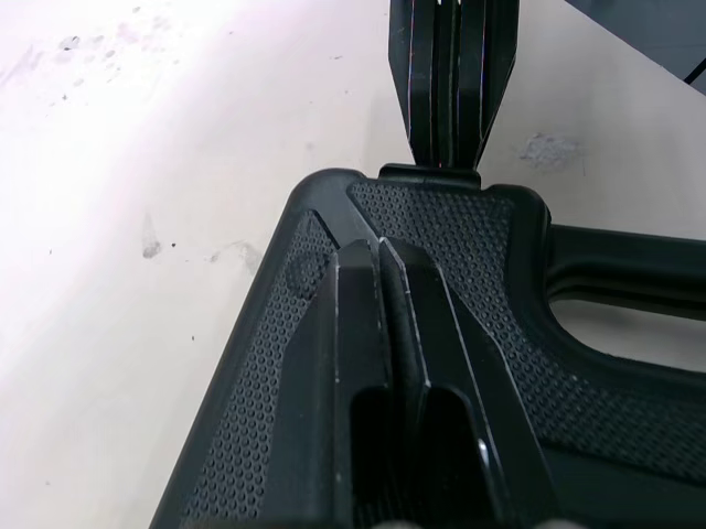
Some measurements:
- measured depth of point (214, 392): 9.3 cm.
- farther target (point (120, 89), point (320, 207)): Point (120, 89).
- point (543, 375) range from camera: 8.2 cm.
